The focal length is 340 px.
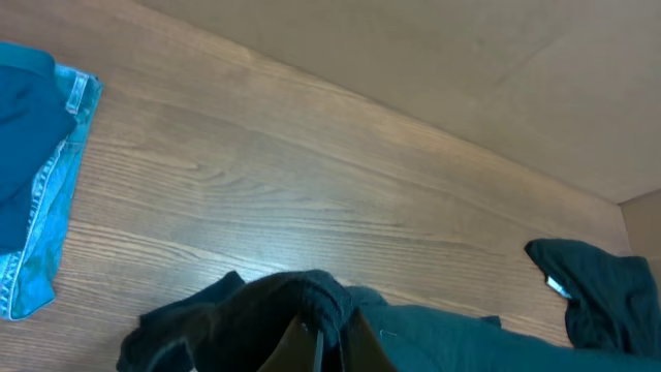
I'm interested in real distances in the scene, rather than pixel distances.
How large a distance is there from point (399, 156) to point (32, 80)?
567 mm

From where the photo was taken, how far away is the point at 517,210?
78.1 centimetres

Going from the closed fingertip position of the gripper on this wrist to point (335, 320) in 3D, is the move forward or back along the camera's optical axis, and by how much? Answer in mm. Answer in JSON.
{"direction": "back", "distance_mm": 22}

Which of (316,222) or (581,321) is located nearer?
(316,222)

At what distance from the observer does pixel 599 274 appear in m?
0.795

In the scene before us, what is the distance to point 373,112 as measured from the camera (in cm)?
69.5

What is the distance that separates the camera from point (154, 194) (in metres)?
0.462

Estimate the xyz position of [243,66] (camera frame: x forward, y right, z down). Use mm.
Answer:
(599, -158, -215)

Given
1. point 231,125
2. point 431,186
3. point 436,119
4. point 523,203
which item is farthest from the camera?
point 523,203

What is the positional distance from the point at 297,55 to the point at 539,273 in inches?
27.15

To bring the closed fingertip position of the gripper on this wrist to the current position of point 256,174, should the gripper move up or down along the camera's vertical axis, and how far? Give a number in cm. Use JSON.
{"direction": "up", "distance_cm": 5.4}

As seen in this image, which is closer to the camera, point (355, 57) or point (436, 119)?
point (355, 57)

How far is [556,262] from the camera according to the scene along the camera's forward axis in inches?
28.88

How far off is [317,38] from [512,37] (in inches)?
12.79

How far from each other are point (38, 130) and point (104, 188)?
3.90 inches

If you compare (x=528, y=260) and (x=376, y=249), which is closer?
(x=376, y=249)

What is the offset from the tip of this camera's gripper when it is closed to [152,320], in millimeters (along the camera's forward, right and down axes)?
(311, -218, 130)

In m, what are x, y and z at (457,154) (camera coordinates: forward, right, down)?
(0.757, 0.284, -0.073)

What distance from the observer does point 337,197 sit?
1.918 ft

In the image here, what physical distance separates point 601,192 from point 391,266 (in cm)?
76.1

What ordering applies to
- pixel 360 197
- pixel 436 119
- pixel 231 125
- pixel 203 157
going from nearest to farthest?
pixel 203 157
pixel 231 125
pixel 360 197
pixel 436 119

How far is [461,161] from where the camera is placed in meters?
0.756

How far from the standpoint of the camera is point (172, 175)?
0.482 metres

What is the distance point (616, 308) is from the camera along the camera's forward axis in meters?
0.759

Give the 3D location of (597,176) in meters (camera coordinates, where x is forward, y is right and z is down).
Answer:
(0.872, 0.699, -0.027)

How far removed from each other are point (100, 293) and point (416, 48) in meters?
0.592

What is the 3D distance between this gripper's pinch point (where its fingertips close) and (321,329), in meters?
0.023
